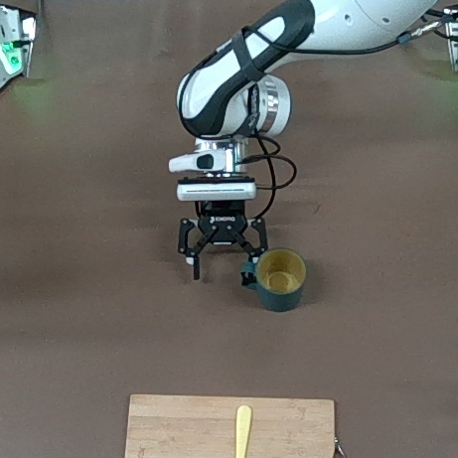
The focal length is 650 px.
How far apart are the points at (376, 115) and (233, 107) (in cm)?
45.1
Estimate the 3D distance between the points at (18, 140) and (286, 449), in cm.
76.6
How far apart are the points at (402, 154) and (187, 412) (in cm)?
62.2
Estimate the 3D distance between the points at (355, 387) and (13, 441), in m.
0.561
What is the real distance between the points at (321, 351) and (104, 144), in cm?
56.8
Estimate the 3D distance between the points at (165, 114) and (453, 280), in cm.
62.4
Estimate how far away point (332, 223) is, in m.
1.182
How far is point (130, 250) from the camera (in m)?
1.174
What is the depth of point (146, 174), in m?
1.229
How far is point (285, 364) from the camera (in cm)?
109.6
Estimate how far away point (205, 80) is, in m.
0.894
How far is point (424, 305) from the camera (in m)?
1.127
